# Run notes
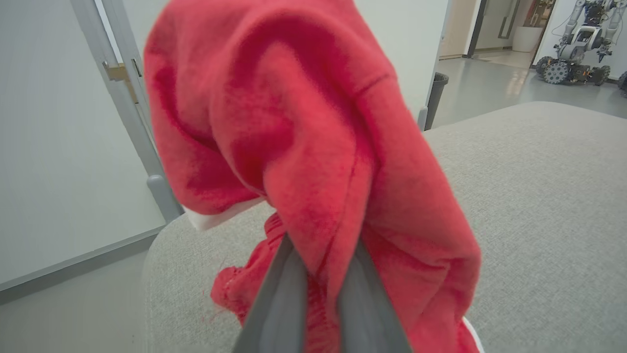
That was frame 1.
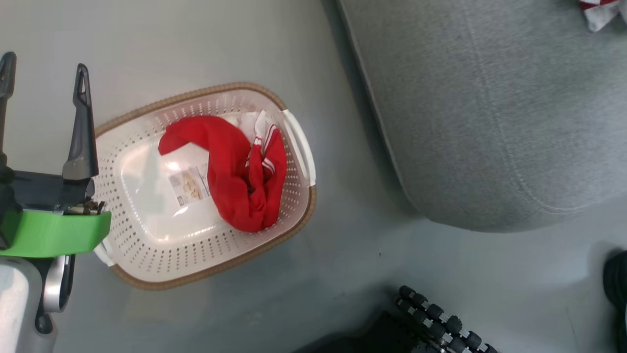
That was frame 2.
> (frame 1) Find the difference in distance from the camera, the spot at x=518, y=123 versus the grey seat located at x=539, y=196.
7.4 in.
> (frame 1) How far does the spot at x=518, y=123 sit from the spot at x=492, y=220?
13.9 in.
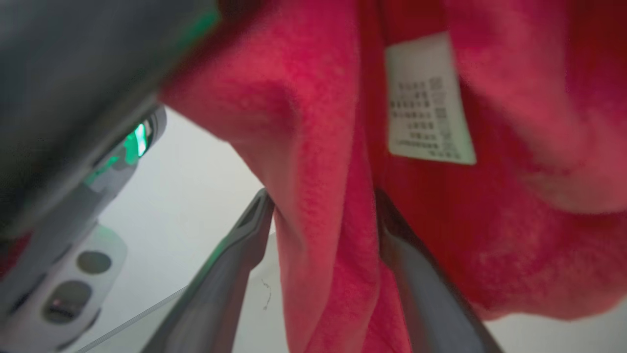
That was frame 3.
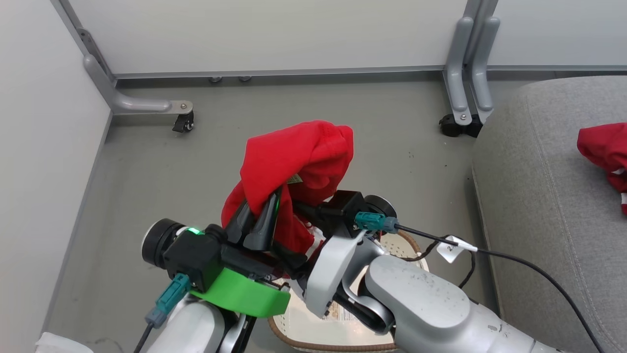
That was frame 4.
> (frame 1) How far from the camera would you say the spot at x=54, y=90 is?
17.1 in.
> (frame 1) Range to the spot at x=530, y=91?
88.6 in.
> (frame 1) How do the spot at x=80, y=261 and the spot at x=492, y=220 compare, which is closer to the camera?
The spot at x=492, y=220.
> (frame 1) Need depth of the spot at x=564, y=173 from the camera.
13.6 in.
